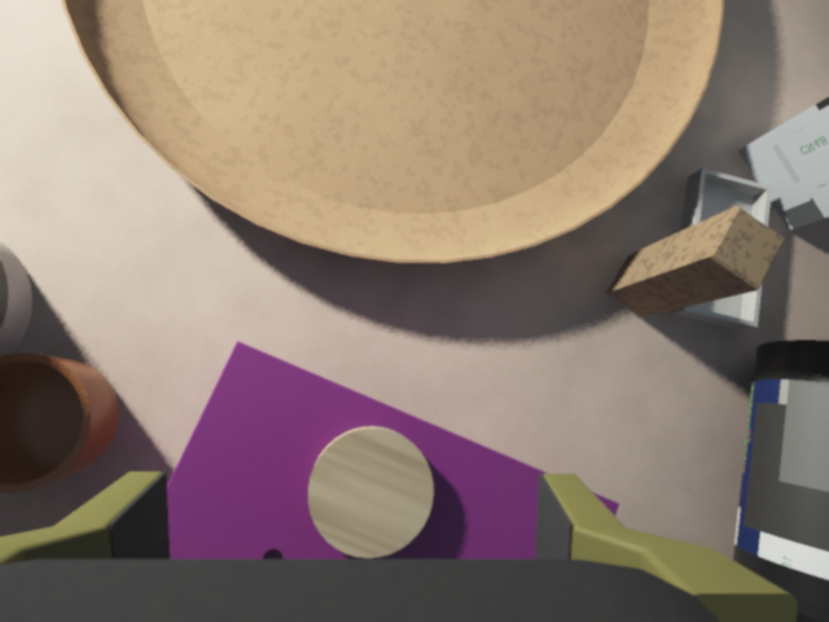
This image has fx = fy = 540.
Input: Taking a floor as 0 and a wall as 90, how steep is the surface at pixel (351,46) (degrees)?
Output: 0
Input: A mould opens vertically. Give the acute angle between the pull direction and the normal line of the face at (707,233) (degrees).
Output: 90
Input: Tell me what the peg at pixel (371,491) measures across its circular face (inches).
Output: 1.4
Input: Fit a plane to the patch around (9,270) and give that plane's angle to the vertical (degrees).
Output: 1
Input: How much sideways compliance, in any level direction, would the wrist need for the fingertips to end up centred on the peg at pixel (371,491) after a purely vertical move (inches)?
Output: 0.2
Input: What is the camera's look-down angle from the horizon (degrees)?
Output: 79
